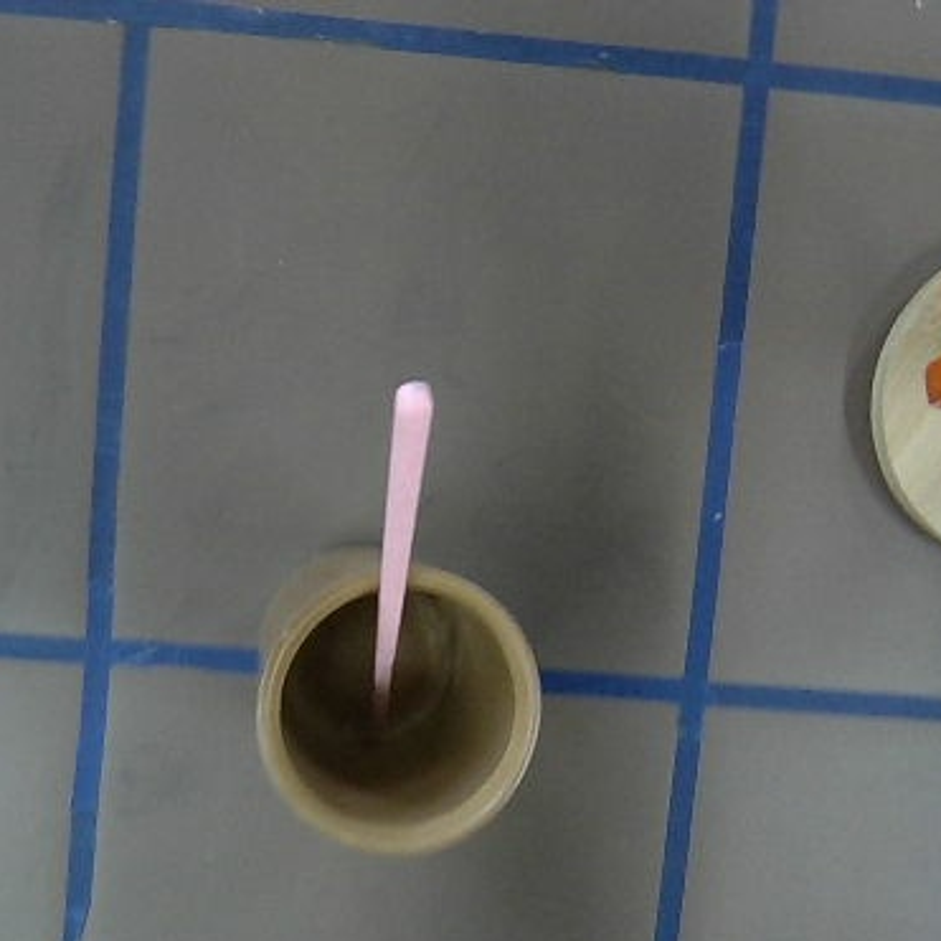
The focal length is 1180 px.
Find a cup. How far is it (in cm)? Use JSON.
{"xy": [407, 785], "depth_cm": 38.9}
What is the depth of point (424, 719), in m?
0.446
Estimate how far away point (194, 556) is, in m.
0.456
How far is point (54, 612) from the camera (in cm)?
45.5
